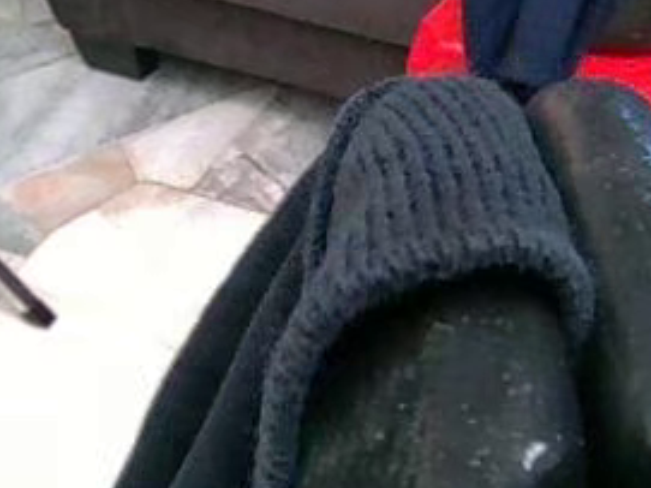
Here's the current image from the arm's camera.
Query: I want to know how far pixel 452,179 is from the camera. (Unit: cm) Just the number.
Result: 6.7
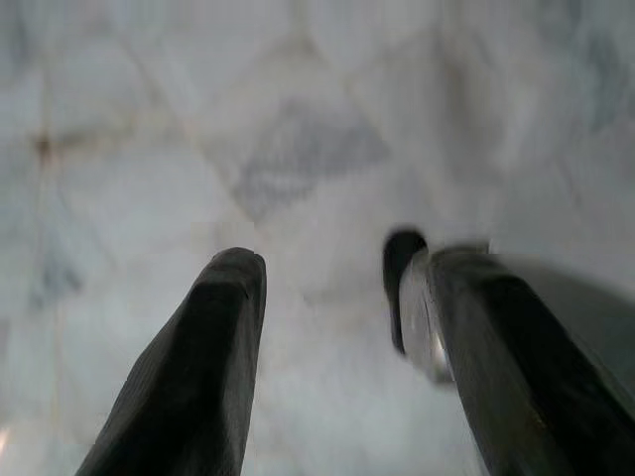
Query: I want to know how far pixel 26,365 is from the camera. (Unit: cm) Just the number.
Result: 66.9
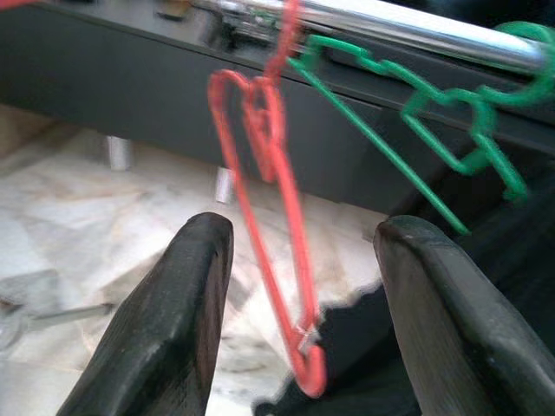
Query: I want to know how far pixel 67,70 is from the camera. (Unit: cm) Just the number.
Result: 90.4
